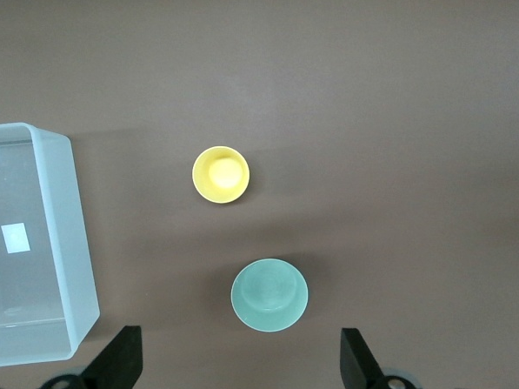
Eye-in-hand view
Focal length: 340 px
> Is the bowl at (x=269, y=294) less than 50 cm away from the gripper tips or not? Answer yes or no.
yes
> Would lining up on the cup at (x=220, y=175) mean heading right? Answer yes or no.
no
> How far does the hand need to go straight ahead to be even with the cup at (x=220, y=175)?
14.7 in
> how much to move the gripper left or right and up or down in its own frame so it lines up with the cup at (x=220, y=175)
left by 2.3 in, up by 3.0 in
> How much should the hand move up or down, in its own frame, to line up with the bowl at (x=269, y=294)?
down by 4.8 in
